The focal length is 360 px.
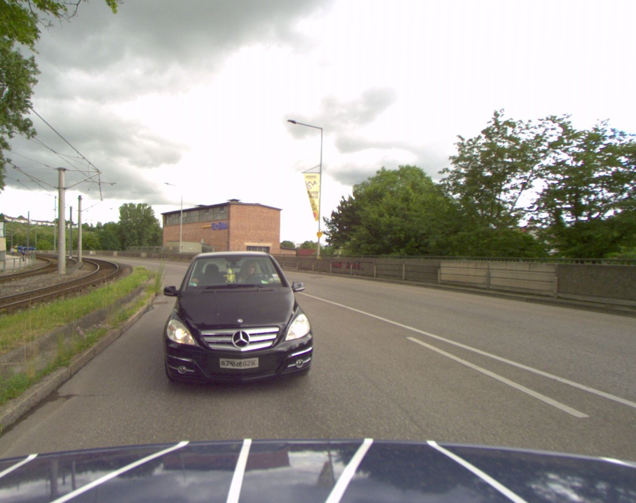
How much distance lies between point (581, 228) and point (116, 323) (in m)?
20.6

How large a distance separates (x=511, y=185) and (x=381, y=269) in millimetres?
8958

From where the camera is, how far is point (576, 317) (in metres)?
9.46

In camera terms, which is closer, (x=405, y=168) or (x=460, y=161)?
(x=460, y=161)

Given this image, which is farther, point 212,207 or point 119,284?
point 212,207

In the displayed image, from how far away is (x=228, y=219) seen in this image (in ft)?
176

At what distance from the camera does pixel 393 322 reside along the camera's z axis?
28.1 ft

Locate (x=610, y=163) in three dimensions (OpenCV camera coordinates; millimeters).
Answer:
(10958, -3384, 16583)

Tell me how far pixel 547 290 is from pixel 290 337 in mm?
9380

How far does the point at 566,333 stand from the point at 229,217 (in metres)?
50.1

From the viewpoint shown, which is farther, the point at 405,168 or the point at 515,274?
the point at 405,168

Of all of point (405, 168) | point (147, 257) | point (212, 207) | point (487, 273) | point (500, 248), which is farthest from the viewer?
point (212, 207)

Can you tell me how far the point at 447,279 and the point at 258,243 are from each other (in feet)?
150

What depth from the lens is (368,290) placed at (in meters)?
15.1

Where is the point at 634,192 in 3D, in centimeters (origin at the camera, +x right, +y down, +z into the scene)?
(1140, -214, 1608)

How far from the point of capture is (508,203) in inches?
843

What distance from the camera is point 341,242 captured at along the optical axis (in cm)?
3519

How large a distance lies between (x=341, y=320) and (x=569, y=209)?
15323mm

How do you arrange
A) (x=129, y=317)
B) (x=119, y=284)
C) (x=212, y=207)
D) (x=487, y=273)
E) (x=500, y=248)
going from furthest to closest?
(x=212, y=207), (x=500, y=248), (x=119, y=284), (x=487, y=273), (x=129, y=317)

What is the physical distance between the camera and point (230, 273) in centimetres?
519

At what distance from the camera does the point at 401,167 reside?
145ft

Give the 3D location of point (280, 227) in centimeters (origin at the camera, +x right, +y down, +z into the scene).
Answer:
(-715, -400, 6127)

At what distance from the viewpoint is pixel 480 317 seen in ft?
30.8
